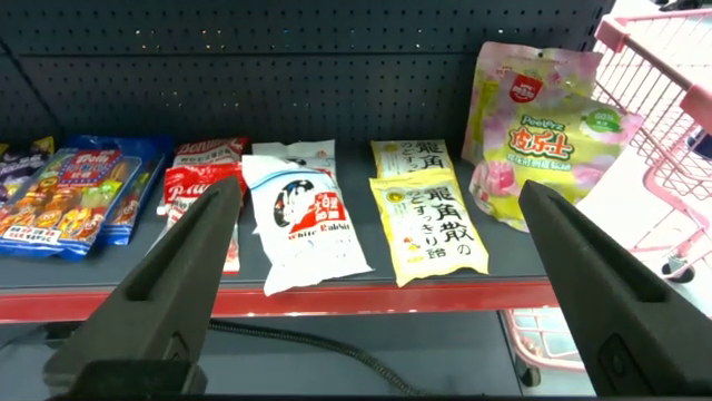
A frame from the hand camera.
Before the grasp: does the yellow bag at column 428, row 223 fit within a 6 cm grip aperture? True or false?
False

Give me the range from the camera to the white bag at column 300, row 217. Give it in cm.
46.2 cm

